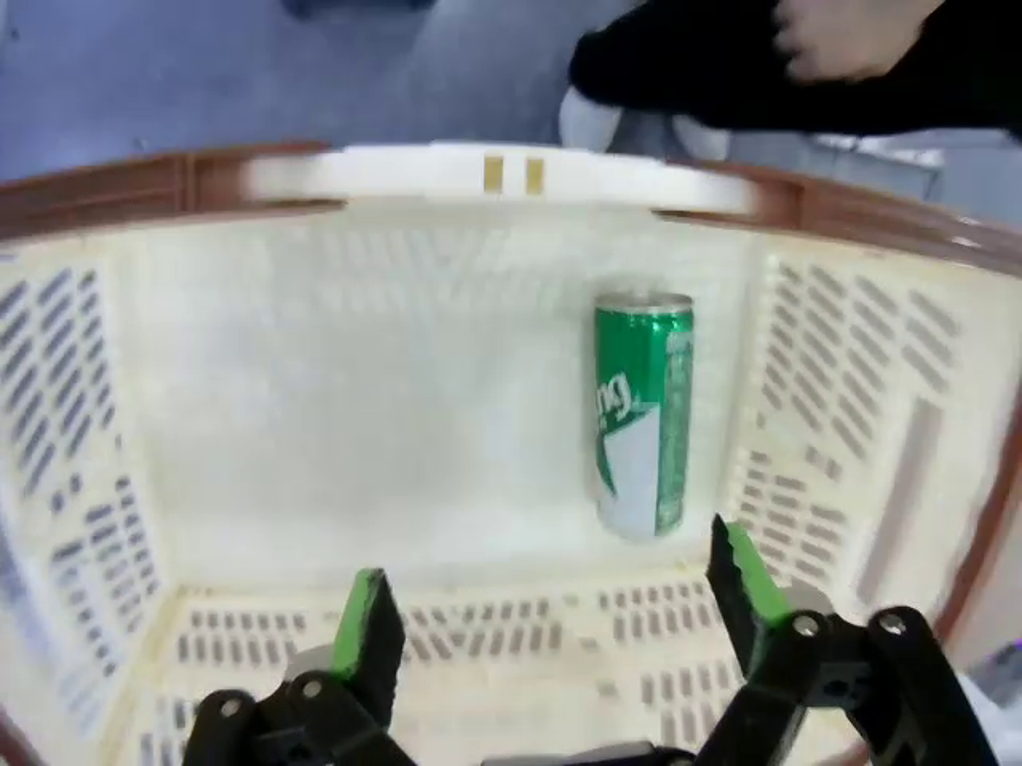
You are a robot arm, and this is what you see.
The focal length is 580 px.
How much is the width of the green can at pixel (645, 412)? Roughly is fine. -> Close to 5 centimeters.
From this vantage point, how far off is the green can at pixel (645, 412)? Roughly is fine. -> Around 29 centimeters.
